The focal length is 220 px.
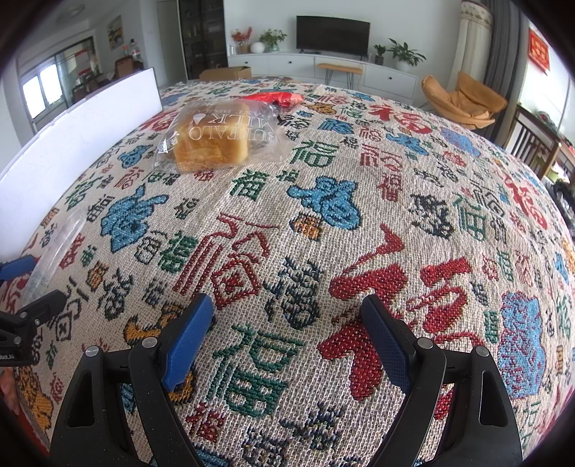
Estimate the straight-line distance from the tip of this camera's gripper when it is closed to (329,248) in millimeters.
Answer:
42

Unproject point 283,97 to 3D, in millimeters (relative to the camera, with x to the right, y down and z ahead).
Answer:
(-2, -208, 281)

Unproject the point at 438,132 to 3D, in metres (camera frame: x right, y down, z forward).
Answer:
(0.268, -0.184, 0.284)

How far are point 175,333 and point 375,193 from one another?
173mm

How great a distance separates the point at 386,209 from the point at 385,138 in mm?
141

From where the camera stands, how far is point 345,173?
18.8cm

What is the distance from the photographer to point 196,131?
162mm

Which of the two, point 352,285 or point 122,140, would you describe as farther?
point 122,140

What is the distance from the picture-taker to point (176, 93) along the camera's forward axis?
43.4cm

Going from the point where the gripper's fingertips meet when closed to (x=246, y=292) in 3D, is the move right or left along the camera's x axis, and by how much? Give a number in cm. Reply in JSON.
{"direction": "left", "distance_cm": 2.2}

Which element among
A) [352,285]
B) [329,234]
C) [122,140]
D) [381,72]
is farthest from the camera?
[381,72]

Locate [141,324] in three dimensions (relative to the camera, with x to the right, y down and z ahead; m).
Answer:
(-0.085, 0.051, 0.105)

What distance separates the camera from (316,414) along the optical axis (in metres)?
0.080

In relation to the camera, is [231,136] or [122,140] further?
[122,140]

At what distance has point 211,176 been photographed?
19.0cm

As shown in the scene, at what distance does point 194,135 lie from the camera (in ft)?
0.534

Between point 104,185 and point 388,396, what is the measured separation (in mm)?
324

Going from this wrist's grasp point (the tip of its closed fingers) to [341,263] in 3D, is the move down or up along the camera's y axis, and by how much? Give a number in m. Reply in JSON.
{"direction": "up", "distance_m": 0.021}

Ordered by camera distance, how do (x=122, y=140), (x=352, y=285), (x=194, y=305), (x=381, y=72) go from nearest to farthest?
(x=194, y=305) → (x=352, y=285) → (x=122, y=140) → (x=381, y=72)

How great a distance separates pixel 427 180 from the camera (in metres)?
0.181

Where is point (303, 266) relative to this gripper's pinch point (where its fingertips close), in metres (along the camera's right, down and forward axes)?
(0.011, -0.019, 0.004)

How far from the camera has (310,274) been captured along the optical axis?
129mm

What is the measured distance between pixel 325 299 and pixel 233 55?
3.234 meters

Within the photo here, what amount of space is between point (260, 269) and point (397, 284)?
0.280 feet

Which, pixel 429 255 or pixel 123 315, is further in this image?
pixel 429 255

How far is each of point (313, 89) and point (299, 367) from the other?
1.525ft

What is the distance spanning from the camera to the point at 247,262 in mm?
133
